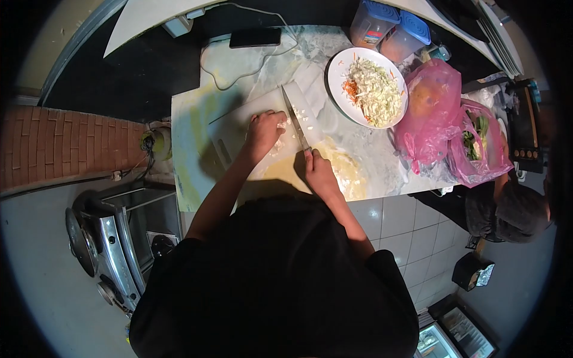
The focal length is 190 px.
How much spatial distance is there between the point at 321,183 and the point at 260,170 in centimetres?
19.6

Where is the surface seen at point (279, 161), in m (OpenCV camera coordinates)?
(-0.020, -0.049, 0.512)

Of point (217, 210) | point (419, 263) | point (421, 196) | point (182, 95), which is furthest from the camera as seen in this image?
point (419, 263)

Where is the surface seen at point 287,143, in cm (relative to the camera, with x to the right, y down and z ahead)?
(0.2, -9.9, 50.4)

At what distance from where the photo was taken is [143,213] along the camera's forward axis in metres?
1.377

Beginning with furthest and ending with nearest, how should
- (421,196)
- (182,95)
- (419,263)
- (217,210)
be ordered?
(419,263) > (421,196) > (182,95) > (217,210)

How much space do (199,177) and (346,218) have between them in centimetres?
43.6

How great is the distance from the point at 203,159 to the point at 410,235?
6.346 ft

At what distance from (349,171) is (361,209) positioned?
109.6 cm

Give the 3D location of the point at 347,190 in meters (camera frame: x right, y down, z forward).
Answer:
(0.178, 0.035, 0.523)

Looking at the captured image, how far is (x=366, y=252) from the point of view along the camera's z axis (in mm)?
343

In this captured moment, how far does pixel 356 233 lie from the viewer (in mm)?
389

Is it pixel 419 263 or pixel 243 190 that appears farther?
pixel 419 263

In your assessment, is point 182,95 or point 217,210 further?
point 182,95

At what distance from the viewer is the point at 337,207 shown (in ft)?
1.295

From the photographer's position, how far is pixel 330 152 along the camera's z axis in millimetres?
511

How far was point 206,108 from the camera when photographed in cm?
49.6

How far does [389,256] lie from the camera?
32.0 cm

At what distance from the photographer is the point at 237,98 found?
0.491 metres

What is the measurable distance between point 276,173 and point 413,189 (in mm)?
466

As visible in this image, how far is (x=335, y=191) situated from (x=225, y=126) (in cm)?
35.1

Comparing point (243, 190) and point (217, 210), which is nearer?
point (217, 210)

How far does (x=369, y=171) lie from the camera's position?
516 millimetres
